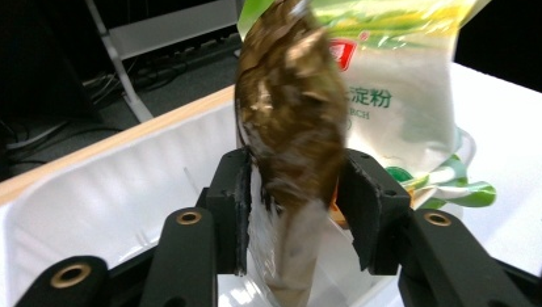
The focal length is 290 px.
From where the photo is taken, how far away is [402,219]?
0.244ft

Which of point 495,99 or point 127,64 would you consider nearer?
point 495,99

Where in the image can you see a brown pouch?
(288, 108)

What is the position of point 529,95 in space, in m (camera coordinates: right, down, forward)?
(0.306, -0.069, 0.336)

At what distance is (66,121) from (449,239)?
173.1 centimetres

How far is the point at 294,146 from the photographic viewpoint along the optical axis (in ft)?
0.258

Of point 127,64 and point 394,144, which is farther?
point 127,64

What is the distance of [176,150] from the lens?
0.193 metres

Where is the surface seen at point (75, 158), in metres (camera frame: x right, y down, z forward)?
(-0.227, 0.005, 0.327)

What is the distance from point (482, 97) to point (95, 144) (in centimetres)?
46.8

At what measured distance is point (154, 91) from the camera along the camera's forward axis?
1623 millimetres

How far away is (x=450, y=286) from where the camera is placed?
0.050 m

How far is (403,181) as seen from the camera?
155mm

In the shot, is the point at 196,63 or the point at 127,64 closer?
the point at 127,64

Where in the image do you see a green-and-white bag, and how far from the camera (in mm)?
(398,80), 138 mm

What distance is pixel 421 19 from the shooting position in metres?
0.127

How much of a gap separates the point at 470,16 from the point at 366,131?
2.81 inches

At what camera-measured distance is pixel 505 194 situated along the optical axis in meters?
0.242
